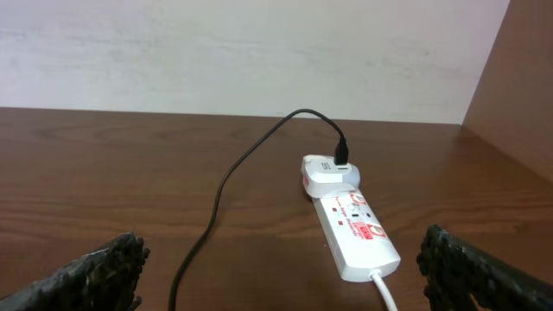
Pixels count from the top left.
- the socket near 354,225 camera depth (centimeters): 31.6
- the white adapter near 329,173 distance from viewpoint (centimeters): 35.0
- pixel 238,295 depth estimate (centimeters): 26.0
- range to pixel 410,191 (centimeters): 43.0
- pixel 510,130 minus pixel 298,197 depth (centimeters): 17.9
- camera distance the light wall near 258,52 minus pixel 53,237 (centimeters): 26.0
- more distant of pixel 52,212 / pixel 120,56: pixel 120,56
